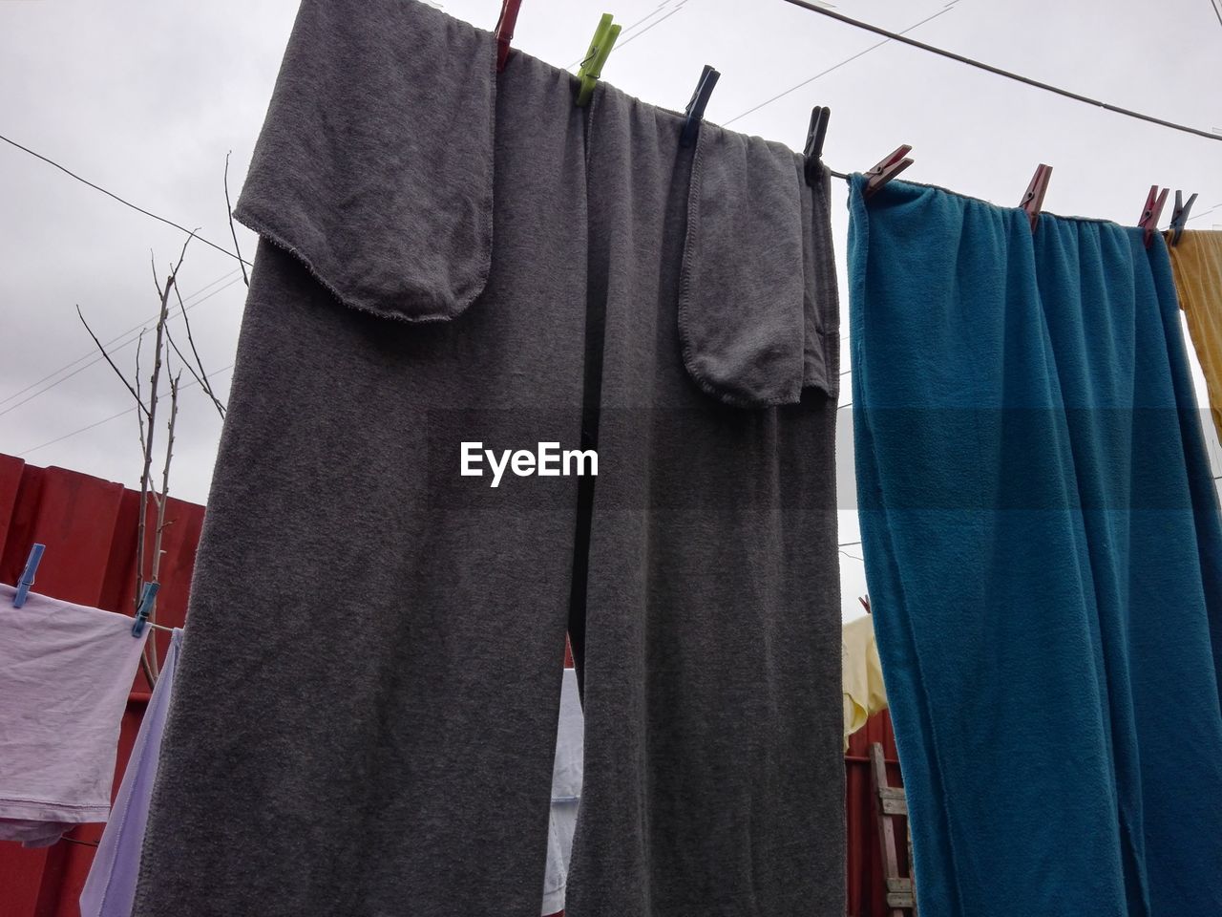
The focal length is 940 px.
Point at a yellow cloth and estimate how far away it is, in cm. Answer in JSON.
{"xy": [860, 675], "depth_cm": 173.2}
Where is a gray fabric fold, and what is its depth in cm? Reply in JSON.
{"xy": [756, 274], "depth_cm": 73.7}
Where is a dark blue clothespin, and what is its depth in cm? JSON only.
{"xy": [698, 105], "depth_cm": 75.3}
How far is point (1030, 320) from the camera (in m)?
0.803
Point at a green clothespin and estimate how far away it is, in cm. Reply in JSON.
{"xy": [597, 57], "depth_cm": 70.6}
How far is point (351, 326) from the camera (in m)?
0.603
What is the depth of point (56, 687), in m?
1.052
